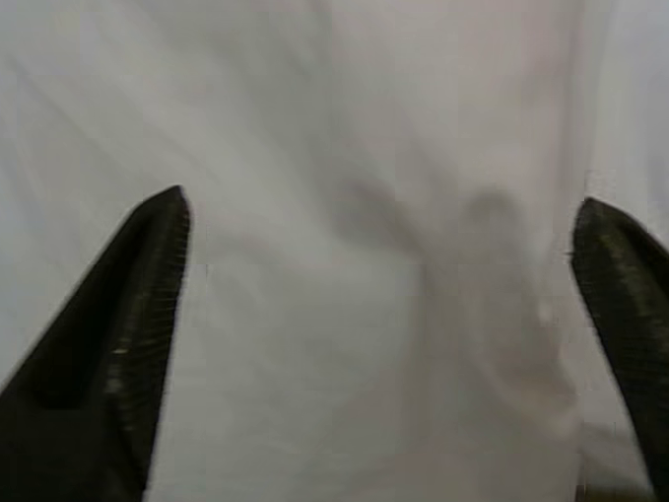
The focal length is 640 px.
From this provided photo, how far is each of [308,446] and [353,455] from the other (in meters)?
0.02

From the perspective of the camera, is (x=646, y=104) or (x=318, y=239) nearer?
(x=318, y=239)

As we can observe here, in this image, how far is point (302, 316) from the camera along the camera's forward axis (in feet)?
0.76

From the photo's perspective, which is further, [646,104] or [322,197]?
[646,104]

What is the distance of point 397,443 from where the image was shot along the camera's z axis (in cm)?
25.0

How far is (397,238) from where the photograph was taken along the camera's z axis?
21.2cm

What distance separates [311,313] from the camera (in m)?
0.23

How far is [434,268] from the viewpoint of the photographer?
21.1 cm

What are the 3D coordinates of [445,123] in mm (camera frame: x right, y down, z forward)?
(34, -39, 194)

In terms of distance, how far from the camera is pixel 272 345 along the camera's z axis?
23.8 centimetres

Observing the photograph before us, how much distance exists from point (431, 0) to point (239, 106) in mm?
76

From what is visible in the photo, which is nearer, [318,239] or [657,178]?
[318,239]

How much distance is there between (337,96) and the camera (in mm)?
209

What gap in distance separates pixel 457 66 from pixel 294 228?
0.258ft

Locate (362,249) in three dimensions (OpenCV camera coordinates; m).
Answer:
(0.010, -0.001, 0.221)

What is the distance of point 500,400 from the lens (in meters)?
0.24

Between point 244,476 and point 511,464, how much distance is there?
0.11 m

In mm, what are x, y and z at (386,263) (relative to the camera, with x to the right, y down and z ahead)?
(18, 5, 220)

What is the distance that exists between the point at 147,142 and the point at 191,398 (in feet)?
0.33

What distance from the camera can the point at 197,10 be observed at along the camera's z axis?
0.771 feet

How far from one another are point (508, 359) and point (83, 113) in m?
0.19
